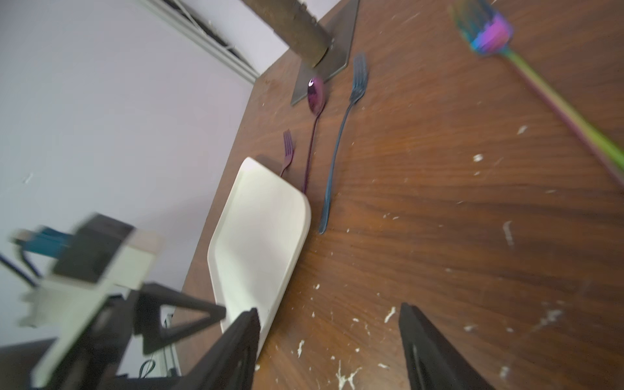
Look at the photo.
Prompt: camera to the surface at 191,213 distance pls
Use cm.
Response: 66.0

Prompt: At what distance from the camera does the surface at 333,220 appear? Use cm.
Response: 23.2

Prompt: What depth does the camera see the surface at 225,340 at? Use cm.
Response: 7.8

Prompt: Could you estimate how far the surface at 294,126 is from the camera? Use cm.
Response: 37.9

